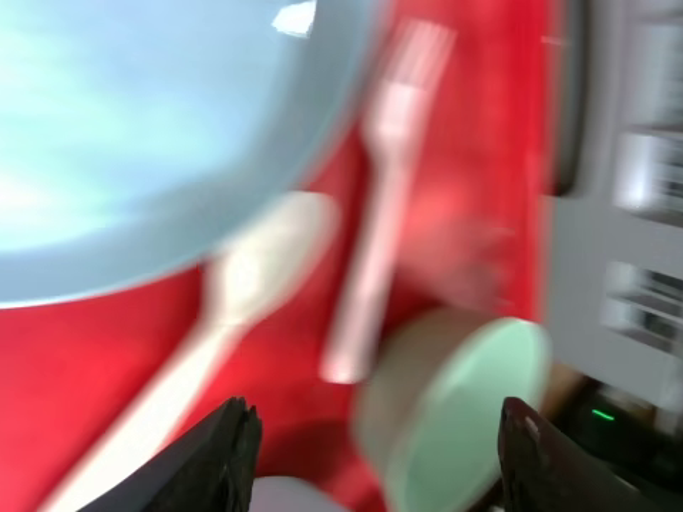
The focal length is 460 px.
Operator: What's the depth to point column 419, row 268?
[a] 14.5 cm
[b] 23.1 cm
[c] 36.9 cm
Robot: b
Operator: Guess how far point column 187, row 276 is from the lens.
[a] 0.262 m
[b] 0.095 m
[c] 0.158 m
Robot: c
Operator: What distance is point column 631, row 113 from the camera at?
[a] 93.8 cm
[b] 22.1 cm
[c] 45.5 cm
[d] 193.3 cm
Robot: b
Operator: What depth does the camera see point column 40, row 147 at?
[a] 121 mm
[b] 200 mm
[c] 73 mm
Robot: a
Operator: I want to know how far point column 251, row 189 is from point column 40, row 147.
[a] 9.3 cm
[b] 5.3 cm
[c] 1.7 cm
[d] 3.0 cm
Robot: b
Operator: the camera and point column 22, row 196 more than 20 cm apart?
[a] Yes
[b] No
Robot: b
